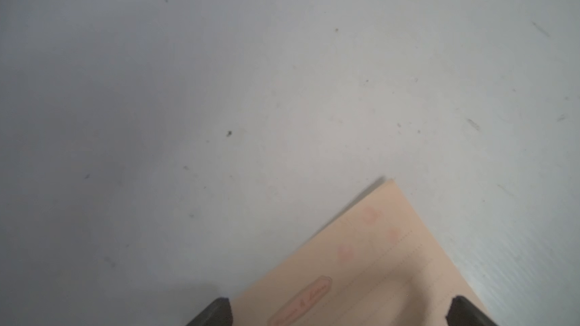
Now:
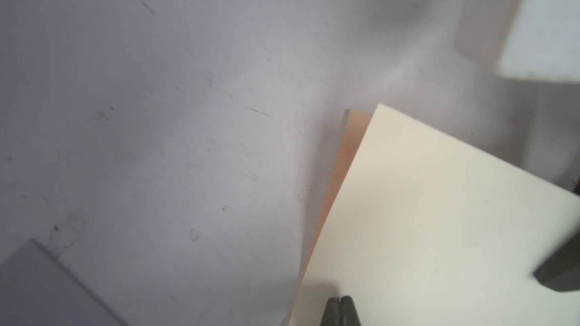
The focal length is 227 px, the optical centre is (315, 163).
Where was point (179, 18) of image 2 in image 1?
[137, 267]
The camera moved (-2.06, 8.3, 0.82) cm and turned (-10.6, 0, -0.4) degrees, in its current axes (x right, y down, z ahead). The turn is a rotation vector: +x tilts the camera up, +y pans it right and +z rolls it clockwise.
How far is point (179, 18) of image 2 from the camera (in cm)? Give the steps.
Same point in image 1: (137, 267)
Lens distortion: small, but non-square pixels can throw off triangulation
Depth by eye ≈ 9.9 cm
